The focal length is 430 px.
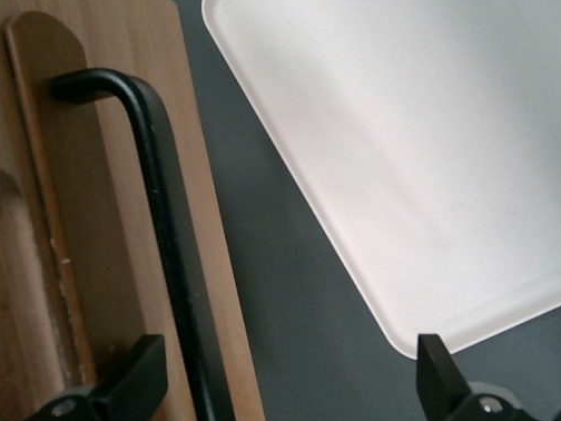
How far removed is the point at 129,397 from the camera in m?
0.119

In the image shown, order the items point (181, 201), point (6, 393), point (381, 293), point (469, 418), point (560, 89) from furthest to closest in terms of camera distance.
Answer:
point (381, 293) > point (560, 89) > point (181, 201) > point (6, 393) > point (469, 418)

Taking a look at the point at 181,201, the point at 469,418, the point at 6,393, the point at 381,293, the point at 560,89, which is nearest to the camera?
the point at 469,418

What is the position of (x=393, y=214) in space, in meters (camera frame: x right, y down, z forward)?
(0.098, 0.003, 0.365)

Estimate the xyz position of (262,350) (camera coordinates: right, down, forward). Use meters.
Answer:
(-0.017, 0.135, 0.422)

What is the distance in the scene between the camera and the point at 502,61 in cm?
32.3

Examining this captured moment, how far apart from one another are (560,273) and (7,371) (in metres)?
0.365

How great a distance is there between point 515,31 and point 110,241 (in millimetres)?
330

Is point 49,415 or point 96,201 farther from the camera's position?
point 96,201

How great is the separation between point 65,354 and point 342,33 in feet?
1.042

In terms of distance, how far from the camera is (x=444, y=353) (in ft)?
0.400

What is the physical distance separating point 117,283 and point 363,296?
260 millimetres

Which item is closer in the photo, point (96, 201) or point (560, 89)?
point (96, 201)

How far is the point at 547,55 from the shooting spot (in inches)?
12.32

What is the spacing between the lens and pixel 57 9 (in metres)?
0.165

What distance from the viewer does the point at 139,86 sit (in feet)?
0.477

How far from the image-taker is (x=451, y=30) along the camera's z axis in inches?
13.04

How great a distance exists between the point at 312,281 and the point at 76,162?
27.7cm

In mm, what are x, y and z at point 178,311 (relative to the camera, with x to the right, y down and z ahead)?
(-32, 32, 140)

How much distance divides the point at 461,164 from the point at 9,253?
0.316 m

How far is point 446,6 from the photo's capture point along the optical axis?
330mm

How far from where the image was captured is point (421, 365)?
13.0 centimetres

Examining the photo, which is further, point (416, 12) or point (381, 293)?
point (381, 293)
